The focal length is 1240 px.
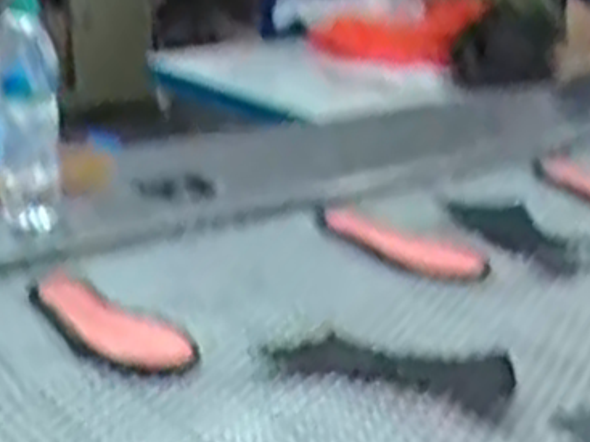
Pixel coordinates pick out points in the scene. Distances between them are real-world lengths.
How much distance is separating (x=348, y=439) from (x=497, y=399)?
13.2cm

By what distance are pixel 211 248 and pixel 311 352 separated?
0.219m

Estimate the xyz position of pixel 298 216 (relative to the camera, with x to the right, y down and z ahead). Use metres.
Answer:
(0.004, -0.005, 1.361)

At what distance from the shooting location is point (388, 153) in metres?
1.734

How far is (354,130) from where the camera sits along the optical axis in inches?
70.41

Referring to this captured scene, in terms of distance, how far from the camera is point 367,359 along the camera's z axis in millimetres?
1012

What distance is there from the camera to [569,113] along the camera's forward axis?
1709 millimetres

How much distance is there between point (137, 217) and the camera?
1303mm

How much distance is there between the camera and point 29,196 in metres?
1.283

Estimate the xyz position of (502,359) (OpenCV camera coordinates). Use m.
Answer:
(0.168, 0.112, 0.993)

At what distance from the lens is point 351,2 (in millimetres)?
1999

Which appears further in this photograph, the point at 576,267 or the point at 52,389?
the point at 576,267

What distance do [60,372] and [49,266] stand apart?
20.0 centimetres

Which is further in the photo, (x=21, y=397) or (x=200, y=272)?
(x=200, y=272)

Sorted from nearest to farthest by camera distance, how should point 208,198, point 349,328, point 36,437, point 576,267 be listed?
point 36,437, point 349,328, point 576,267, point 208,198

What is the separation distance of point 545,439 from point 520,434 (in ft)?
0.083

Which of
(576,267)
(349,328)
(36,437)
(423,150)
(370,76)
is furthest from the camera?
(370,76)

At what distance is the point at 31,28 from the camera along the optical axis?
120.9cm

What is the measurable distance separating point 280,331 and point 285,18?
114.5 cm

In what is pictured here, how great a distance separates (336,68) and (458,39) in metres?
0.210

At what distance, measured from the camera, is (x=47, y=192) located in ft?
4.164

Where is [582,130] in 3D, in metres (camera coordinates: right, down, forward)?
(0.400, -0.126, 1.709)

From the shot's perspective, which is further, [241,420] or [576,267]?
[576,267]
